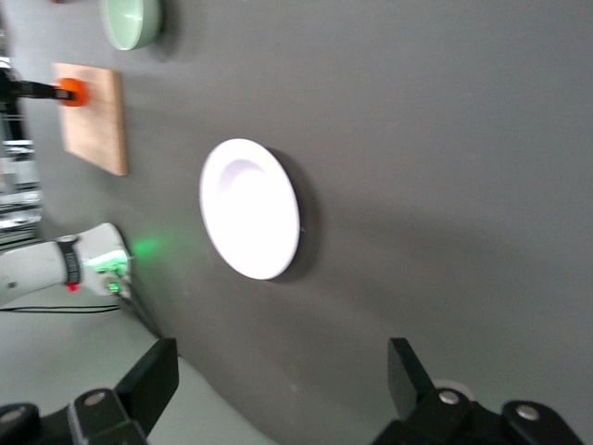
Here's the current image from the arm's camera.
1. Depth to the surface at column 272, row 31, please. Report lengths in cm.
Its depth is about 48.1 centimetres.
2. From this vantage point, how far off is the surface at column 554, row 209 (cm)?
Maybe 32.0 centimetres.
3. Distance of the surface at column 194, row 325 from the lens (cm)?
That's 81.2 centimetres.
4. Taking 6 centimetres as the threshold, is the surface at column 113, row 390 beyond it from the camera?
yes
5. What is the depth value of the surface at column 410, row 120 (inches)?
I'd say 15.2 inches.
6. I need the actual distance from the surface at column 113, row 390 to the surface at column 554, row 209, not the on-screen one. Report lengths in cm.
I'd say 36.1 centimetres.
